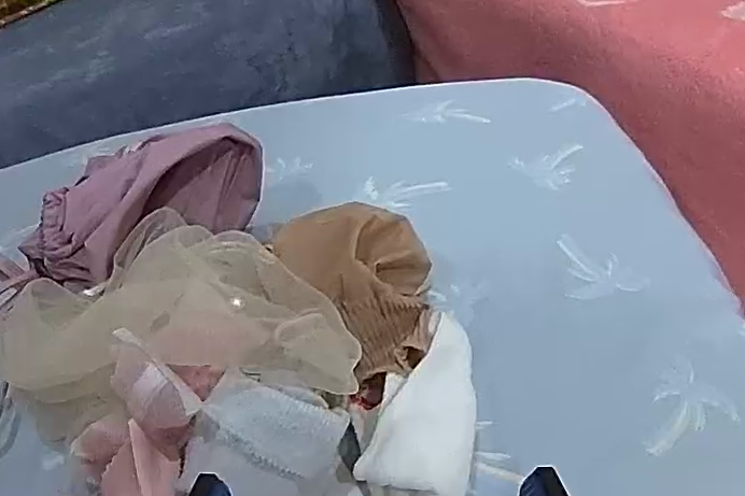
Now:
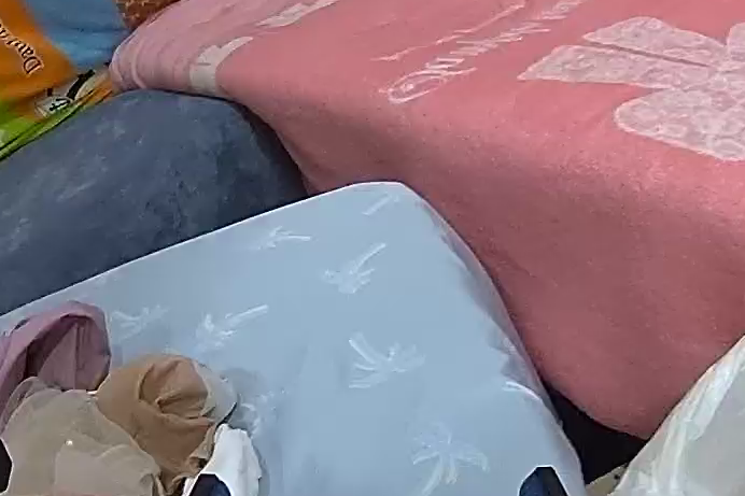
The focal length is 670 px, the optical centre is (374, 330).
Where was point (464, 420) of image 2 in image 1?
[703, 358]
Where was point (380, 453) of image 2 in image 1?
[613, 379]
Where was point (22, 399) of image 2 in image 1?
[153, 234]
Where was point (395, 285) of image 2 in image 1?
[601, 192]
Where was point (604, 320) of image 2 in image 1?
out of view
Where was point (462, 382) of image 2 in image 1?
[695, 315]
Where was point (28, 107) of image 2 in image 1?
out of view
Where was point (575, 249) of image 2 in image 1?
out of view
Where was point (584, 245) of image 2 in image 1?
out of view
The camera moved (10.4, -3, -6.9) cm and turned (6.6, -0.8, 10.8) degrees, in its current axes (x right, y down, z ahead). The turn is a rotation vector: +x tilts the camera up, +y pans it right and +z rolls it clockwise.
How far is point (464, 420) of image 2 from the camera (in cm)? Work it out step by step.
In image 1: (703, 358)
Lens distortion: too large to triangulate
Depth ≈ 33.1 cm
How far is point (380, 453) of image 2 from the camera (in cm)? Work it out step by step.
In image 1: (613, 379)
Lens distortion: too large to triangulate
Depth ≈ 32.8 cm
